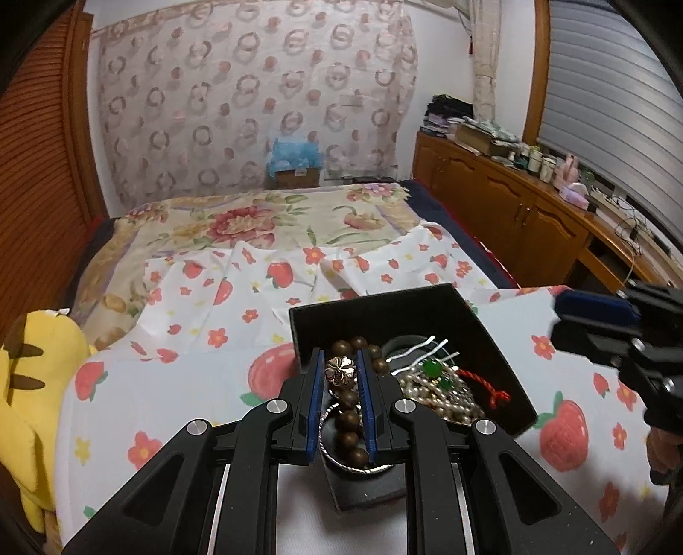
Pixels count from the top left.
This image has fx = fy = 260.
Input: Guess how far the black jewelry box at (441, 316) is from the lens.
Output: 0.205 m
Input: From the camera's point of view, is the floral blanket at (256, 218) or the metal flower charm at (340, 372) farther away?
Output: the floral blanket
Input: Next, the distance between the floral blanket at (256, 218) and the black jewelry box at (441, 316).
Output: 0.905 m
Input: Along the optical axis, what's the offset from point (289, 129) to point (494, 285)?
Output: -0.840 m
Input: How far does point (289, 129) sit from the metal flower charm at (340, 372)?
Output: 1.869 m
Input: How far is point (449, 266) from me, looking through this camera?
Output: 0.734 m
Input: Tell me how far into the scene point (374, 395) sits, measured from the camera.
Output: 0.086 m
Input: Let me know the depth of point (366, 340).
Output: 0.205 m
